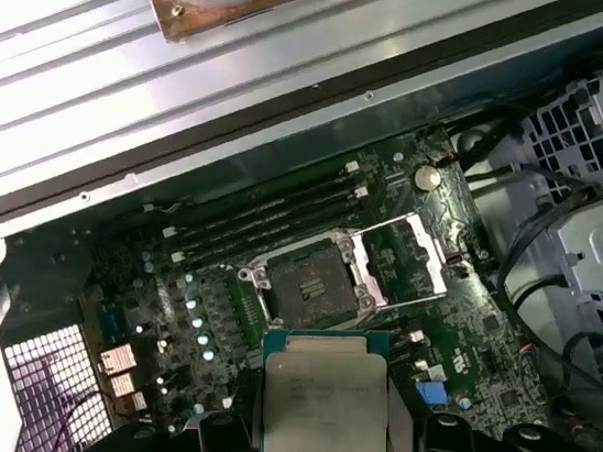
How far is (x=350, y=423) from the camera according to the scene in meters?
0.150

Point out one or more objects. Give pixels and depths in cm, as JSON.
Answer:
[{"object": "cpu cover", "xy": [410, 262], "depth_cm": 34.2}]

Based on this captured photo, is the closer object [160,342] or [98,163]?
[98,163]

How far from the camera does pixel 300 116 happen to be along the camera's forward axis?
0.670 ft

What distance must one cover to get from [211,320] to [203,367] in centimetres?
3.7

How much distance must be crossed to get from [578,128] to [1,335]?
0.364m

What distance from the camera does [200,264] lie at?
13.48 inches

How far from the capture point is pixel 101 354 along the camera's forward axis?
31.1 cm

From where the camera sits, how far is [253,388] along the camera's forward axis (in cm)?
14.0

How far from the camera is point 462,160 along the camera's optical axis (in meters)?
0.351

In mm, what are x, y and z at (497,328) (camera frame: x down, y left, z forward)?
(79, -152, 339)

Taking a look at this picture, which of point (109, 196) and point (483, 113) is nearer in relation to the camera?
point (109, 196)

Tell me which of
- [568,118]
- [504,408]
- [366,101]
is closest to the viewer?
[366,101]

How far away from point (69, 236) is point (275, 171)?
0.138 meters

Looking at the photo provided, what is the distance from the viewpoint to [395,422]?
137 mm

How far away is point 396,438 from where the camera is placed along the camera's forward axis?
0.134m

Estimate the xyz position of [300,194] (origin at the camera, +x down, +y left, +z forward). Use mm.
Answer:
(-25, 0, 343)

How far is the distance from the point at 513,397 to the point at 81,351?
31.9 cm
